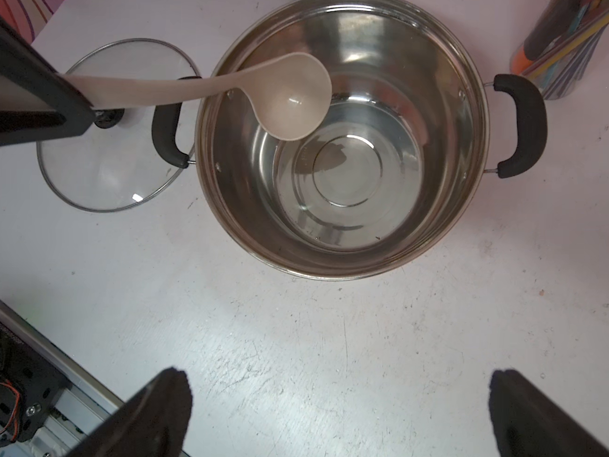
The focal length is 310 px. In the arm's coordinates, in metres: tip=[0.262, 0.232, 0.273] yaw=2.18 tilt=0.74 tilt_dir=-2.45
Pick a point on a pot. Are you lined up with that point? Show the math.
Pot: at (339, 203)
Going straight down, the gripper lands at: (365, 328)
Offset right in the picture ≈ -0.031 m
Offset up in the picture ≈ 0.137 m
Picture right, in the arm's axes = (cos(yaw), sin(yaw)) = (cos(2.18), sin(2.18)) = (-0.572, 0.820)
Picture up, in the arm's axes = (-sin(yaw), cos(yaw)) = (-0.820, -0.572)
Move = offset right × picture right + offset up × picture up = -0.031 × (-0.572, 0.820) + 0.137 × (-0.820, -0.572) = (-0.095, -0.104) m
Goal = tip + move = (0.262, 0.232) + (-0.095, -0.104) = (0.167, 0.128) m
Distance to move = √((-0.095)² + (-0.104)²) = 0.141 m
Lined up (within 0.02 m)? 0.141 ≥ 0.02, so no
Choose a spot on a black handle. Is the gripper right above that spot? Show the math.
Black handle: at (514, 84)
Going straight down, the gripper lands at: (365, 328)
Offset right in the picture ≈ 0.131 m
Offset up in the picture ≈ 0.191 m
Picture right, in the arm's axes = (cos(yaw), sin(yaw)) = (cos(2.18), sin(2.18)) = (-0.572, 0.820)
Picture up, in the arm's axes = (-sin(yaw), cos(yaw)) = (-0.820, -0.572)
Move = offset right × picture right + offset up × picture up = 0.131 × (-0.572, 0.820) + 0.191 × (-0.820, -0.572) = (-0.232, -0.002) m
Goal = tip + move = (0.262, 0.232) + (-0.232, -0.002) = (0.030, 0.230) m
Distance to move = √((-0.232)² + (-0.002)²) = 0.232 m
Lined up (within 0.02 m)? 0.232 ≥ 0.02, so no
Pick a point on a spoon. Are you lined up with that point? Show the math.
Spoon: at (287, 86)
Going straight down, the gripper lands at: (365, 328)
Offset right in the picture ≈ -0.080 m
Offset up in the picture ≈ 0.234 m
Picture right, in the arm's axes = (cos(yaw), sin(yaw)) = (cos(2.18), sin(2.18)) = (-0.572, 0.820)
Picture up, in the arm's axes = (-sin(yaw), cos(yaw)) = (-0.820, -0.572)
Move = offset right × picture right + offset up × picture up = -0.080 × (-0.572, 0.820) + 0.234 × (-0.820, -0.572) = (-0.146, -0.199) m
Goal = tip + move = (0.262, 0.232) + (-0.146, -0.199) = (0.116, 0.033) m
Distance to move = √((-0.146)² + (-0.199)²) = 0.247 m
Lined up (within 0.02 m)? 0.247 ≥ 0.02, so no
